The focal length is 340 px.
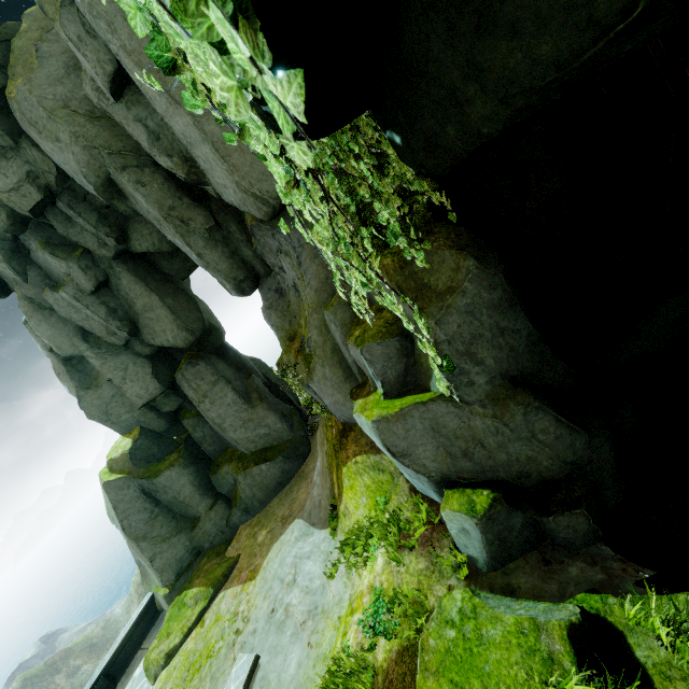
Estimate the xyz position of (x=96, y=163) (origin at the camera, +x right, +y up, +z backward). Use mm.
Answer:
(-6308, 4612, -8758)

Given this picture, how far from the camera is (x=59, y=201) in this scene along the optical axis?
1125 cm

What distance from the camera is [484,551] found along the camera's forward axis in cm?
514

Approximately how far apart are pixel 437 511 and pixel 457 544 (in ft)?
3.36

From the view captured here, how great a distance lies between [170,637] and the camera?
1159cm

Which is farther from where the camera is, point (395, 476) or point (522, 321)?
point (395, 476)

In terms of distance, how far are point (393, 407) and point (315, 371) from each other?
3.76 meters

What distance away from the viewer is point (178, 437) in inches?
722

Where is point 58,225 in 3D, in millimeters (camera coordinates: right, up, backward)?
(-10086, 4198, -12156)

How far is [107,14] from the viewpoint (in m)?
5.82

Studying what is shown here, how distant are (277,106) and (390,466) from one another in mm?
7913

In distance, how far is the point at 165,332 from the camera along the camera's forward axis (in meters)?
14.3

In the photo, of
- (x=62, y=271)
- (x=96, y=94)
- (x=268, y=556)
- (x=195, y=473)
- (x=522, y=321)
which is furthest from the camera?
(x=195, y=473)

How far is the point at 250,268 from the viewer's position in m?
10.6

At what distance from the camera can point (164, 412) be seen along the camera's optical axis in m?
16.8

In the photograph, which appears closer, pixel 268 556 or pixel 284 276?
pixel 284 276

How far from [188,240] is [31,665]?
6928 cm

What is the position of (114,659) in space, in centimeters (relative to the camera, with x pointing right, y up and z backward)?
(-916, -1255, -1373)

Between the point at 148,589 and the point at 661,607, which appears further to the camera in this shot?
the point at 148,589

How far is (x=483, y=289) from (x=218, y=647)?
474 inches

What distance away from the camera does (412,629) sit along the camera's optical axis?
521cm

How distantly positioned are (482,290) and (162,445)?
55.1 feet

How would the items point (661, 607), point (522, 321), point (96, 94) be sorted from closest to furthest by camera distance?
point (661, 607) → point (522, 321) → point (96, 94)
